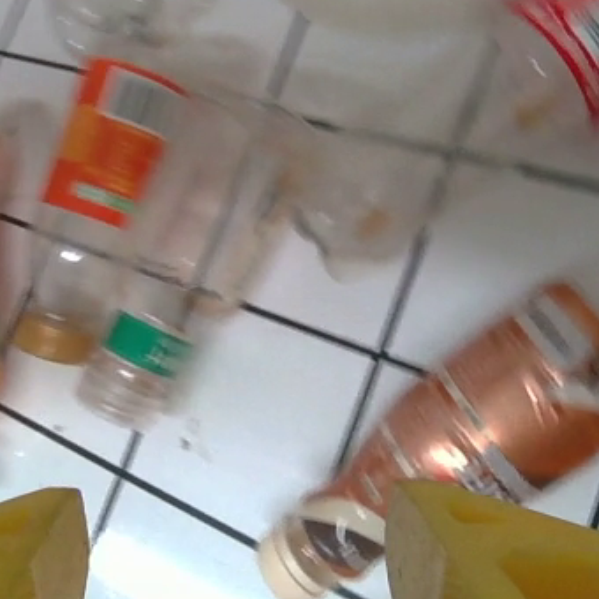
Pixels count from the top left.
In the image, the sideways direction toward the green-label bottle located at column 140, row 344 for the gripper is left.
As the camera sees it, getting the green-label bottle located at column 140, row 344 to the brown bottle located at column 483, row 432 takes a move of 12.6 cm right, 2.2 cm down and 7.2 cm back.
